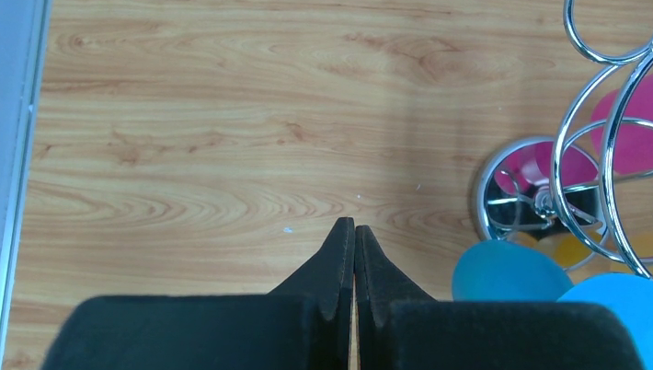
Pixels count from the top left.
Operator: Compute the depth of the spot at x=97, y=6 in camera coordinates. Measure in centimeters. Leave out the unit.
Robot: 46.2
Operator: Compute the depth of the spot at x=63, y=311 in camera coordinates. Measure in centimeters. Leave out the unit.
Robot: 43.2
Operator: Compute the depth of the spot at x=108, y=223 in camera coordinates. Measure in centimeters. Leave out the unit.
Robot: 43.8
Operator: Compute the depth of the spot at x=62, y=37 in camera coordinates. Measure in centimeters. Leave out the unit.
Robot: 46.2
